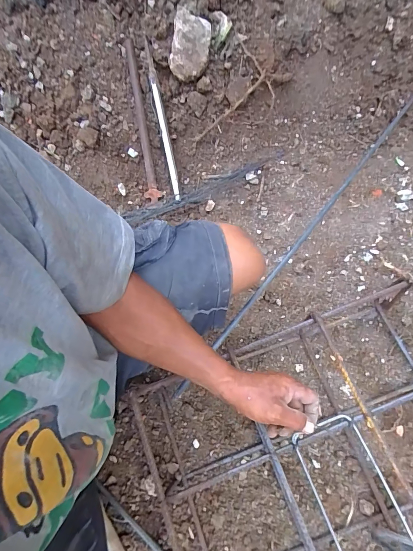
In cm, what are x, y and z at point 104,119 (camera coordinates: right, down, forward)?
(-26.7, -40.8, 88.0)

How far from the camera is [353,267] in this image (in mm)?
745

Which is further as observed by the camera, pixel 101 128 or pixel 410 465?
pixel 101 128

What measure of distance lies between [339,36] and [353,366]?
2.781 feet

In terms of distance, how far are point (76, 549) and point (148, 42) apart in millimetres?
1045

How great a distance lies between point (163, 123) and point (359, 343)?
2.355 feet

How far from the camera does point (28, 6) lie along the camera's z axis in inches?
33.23

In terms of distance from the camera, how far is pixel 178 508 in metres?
0.568

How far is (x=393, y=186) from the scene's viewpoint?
83.3 centimetres

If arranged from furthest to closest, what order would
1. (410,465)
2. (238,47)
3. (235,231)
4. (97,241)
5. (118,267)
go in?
(238,47)
(410,465)
(235,231)
(118,267)
(97,241)

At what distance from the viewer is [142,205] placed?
910 millimetres

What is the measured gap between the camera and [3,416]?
222mm

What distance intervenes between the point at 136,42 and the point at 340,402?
38.83 inches

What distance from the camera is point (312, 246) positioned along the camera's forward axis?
807mm

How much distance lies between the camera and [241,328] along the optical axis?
71.3 cm

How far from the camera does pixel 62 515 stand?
1.132 feet

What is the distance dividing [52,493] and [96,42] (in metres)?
0.983

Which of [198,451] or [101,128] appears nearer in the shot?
[198,451]

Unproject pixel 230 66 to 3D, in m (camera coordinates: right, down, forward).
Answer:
(0.064, -0.546, 0.876)

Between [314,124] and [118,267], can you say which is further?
[314,124]

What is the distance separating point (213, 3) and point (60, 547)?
111.9 centimetres

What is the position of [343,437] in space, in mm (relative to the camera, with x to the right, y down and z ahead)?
(247, 292, 606)

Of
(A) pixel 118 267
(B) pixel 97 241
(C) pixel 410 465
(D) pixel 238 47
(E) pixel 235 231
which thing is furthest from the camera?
(D) pixel 238 47
